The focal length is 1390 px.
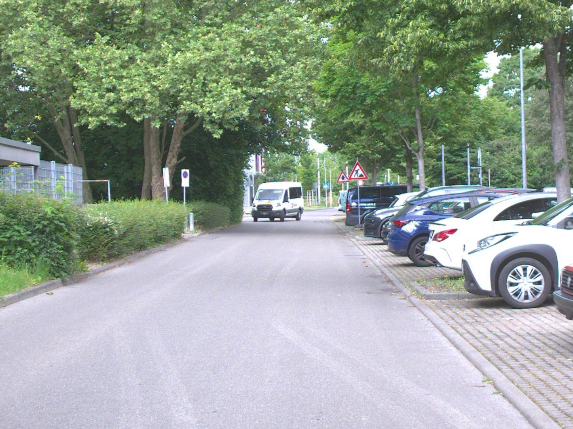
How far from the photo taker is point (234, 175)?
6785cm

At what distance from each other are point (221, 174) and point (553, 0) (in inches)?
2036

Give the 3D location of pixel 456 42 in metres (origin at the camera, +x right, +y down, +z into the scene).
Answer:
(2.68, -2.69, 21.75)

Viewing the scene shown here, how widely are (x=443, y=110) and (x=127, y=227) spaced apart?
18989 mm

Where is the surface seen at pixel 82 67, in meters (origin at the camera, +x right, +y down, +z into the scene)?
(-8.20, -5.89, 55.81)

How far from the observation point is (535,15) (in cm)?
1913

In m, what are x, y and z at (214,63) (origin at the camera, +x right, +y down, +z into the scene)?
(-2.77, -5.79, 53.34)

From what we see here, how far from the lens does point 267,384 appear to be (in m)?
11.4

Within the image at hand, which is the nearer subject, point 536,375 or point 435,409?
point 435,409

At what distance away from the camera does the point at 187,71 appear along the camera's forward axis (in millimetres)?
53910

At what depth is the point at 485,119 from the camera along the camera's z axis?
54.6 meters

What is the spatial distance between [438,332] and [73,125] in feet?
164

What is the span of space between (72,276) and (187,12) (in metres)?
32.3

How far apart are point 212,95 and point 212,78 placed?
713 mm

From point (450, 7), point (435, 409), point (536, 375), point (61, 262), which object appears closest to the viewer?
point (435, 409)

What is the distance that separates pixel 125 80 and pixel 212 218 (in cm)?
723

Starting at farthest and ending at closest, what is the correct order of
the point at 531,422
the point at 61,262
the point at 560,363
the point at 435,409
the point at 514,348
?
1. the point at 61,262
2. the point at 514,348
3. the point at 560,363
4. the point at 435,409
5. the point at 531,422

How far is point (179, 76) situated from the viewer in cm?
5306

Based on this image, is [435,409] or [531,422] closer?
[531,422]

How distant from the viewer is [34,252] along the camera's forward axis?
23.1 meters

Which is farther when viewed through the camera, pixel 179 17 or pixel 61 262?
pixel 179 17

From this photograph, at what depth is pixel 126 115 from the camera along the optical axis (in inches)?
2125

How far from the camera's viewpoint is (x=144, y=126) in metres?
64.6
